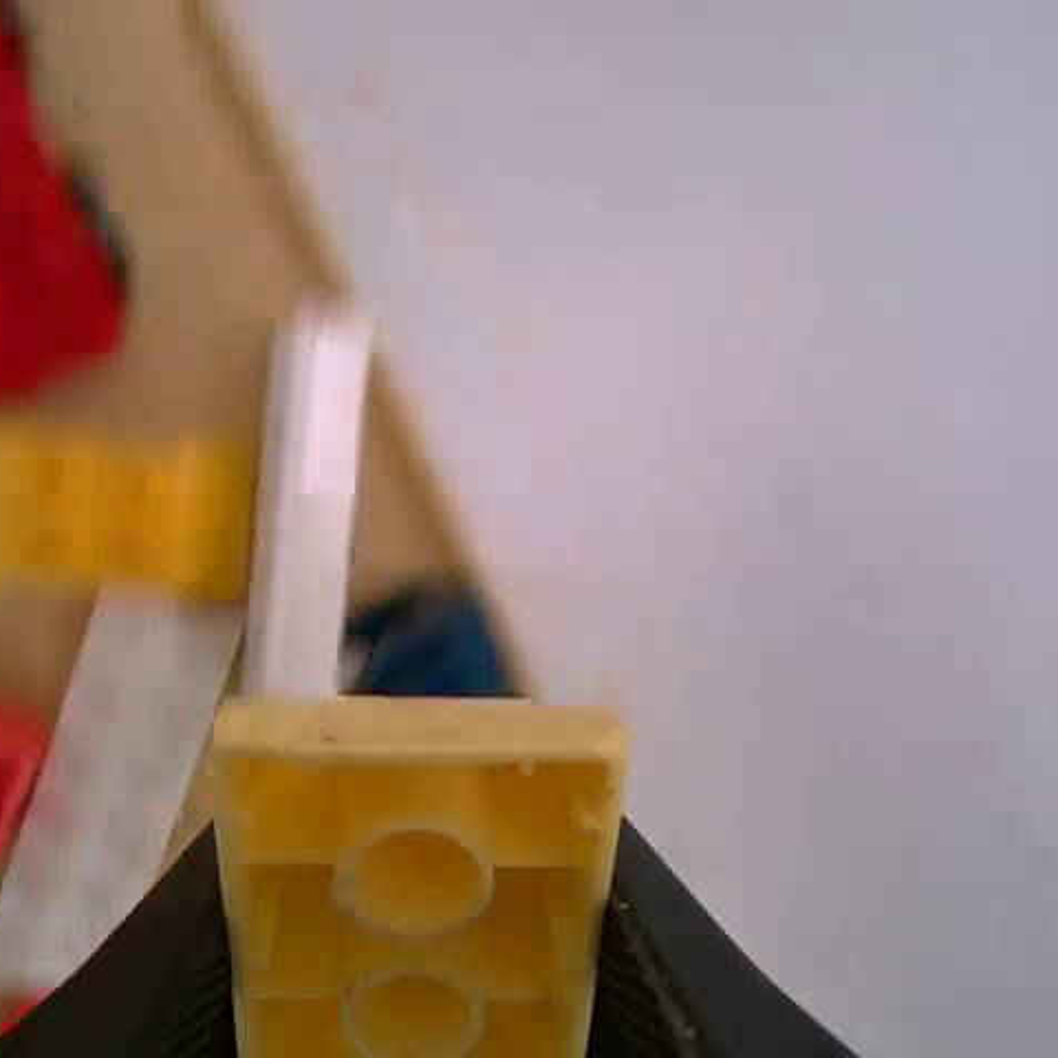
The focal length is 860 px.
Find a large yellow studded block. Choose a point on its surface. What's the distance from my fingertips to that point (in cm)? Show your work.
Where the fingertips would meet: at (413, 849), depth ~ 9.5 cm
Large yellow studded block: at (417, 849), depth ~ 7.2 cm
Forward = object depth - fingertip depth = 7.2 - 9.5 = -2.3 cm
Right of the fingertips ~ 0.0 cm
Down from the fingertips ~ -0.8 cm
Distance = sqrt(forward**2 + right**2 + down**2) = sqrt((-2.3)**2 + 0.0**2 + (-0.8)**2) = 2.4 cm
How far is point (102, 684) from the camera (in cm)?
19.0
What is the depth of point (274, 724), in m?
0.067
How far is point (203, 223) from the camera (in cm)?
18.2
